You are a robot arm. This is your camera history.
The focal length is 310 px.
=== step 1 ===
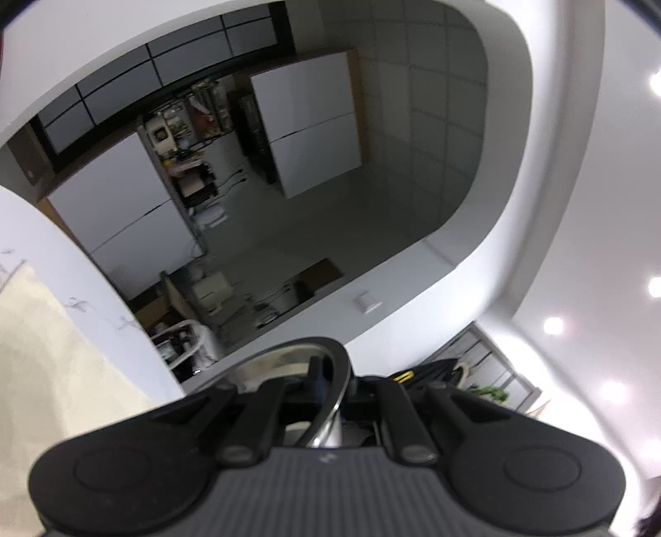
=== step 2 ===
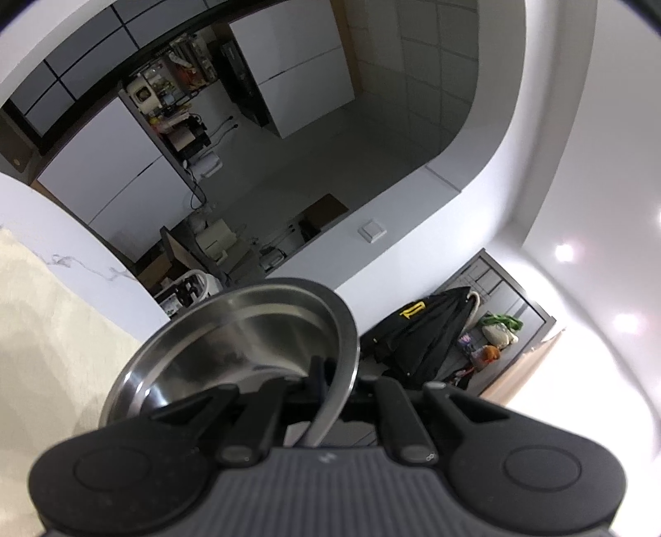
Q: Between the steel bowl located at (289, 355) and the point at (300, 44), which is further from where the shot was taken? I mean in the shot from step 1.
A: The point at (300, 44)
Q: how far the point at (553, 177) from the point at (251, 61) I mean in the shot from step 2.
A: 1.99 metres
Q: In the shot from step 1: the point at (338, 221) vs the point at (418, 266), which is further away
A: The point at (338, 221)
